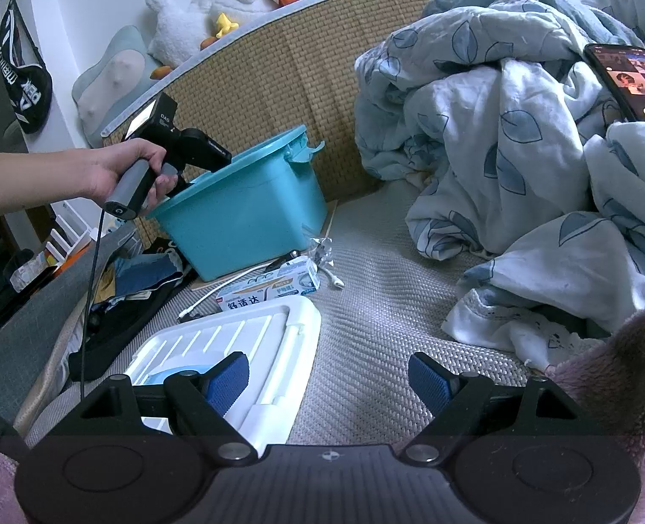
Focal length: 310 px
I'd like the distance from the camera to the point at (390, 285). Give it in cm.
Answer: The camera is 29.3 centimetres from the point at (390, 285).
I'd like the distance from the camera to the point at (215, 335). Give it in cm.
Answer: The camera is 32.0 centimetres from the point at (215, 335).
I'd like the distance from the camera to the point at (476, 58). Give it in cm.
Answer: The camera is 22.3 centimetres from the point at (476, 58).
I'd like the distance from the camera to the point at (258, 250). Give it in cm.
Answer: The camera is 46.3 centimetres from the point at (258, 250).
